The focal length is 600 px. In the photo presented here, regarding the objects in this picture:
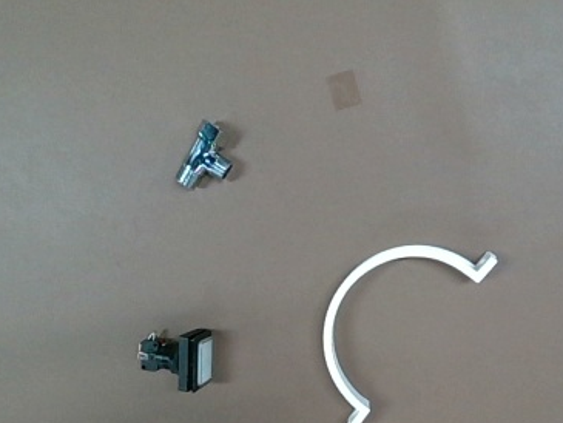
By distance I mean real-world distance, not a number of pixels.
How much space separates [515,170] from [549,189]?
3.4cm

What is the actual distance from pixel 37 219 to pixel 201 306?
167 mm

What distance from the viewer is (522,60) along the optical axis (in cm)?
50.4

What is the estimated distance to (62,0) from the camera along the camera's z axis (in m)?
0.567

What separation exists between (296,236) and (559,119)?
251mm

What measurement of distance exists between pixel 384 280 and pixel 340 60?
195 mm

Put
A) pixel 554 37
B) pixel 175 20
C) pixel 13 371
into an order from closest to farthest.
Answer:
pixel 554 37, pixel 175 20, pixel 13 371

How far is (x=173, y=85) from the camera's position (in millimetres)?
554

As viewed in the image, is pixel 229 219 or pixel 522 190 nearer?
pixel 522 190

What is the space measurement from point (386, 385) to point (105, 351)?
26.3cm

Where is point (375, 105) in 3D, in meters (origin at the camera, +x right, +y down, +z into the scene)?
(0.083, -0.091, 0.526)

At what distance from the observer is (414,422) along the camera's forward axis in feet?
1.727

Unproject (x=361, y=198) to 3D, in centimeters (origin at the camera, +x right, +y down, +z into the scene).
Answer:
(7.2, -1.1, 53.0)

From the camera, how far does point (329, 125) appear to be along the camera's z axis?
0.533m

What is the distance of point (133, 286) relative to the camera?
0.567m

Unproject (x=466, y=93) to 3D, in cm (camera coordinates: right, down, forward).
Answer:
(16.0, -10.2, 51.2)

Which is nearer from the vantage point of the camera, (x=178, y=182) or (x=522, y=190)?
(x=522, y=190)

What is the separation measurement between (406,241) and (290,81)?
0.172 m

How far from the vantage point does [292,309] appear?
543mm

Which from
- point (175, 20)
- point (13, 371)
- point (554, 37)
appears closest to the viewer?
point (554, 37)

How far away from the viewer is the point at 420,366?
524 mm

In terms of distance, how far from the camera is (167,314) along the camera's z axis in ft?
1.844

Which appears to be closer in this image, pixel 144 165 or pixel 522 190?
pixel 522 190
